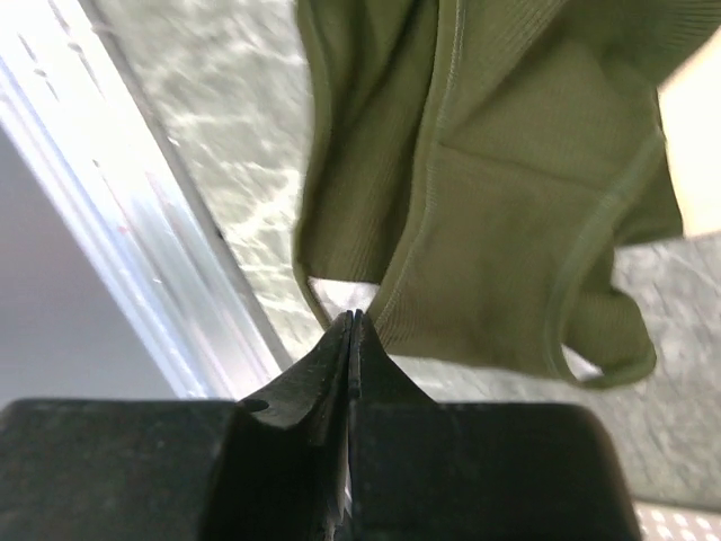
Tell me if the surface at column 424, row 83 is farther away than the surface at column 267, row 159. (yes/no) no
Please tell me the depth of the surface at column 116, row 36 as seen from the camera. 22.8 centimetres
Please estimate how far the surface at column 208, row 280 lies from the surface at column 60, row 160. 11.3 centimetres
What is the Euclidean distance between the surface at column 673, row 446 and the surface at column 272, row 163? 27.2 centimetres
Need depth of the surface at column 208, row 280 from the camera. 27.3 centimetres
